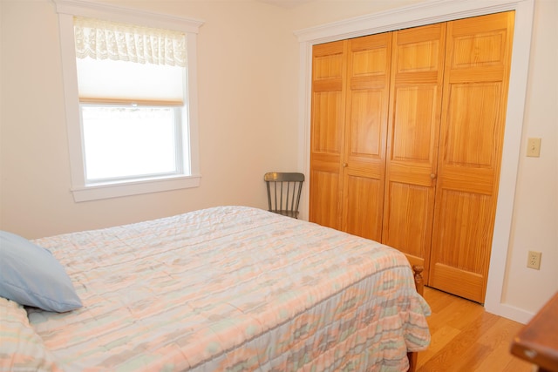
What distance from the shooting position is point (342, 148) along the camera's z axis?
11.9 ft

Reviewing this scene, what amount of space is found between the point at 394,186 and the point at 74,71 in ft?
8.83

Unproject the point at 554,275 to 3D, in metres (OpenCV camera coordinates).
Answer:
(1.81, 0.59, 2.46)

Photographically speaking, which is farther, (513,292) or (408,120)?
(408,120)

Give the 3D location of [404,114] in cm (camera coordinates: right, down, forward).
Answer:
(106, -60, 315)

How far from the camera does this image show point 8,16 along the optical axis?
240cm

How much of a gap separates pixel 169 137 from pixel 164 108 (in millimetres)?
257

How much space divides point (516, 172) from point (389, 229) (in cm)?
113

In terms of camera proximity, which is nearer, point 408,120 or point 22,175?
point 22,175

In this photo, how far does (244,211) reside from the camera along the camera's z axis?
2.70 meters

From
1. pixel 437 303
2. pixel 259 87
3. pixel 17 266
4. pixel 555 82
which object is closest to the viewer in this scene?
pixel 17 266

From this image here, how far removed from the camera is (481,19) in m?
2.63

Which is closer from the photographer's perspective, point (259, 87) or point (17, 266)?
point (17, 266)

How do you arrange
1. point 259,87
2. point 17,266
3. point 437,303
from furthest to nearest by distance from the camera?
1. point 259,87
2. point 437,303
3. point 17,266

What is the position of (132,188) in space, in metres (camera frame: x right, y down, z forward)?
(-1.22, 0.02, 3.09)

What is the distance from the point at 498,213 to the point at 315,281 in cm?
178

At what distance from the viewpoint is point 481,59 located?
266 centimetres

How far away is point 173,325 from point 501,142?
246cm

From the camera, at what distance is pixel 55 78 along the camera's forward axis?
2.64 meters

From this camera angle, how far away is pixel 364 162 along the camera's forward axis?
3.48m

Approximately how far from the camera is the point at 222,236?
7.06 ft

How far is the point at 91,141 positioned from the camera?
2.92 meters

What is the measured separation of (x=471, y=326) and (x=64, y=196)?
305 centimetres
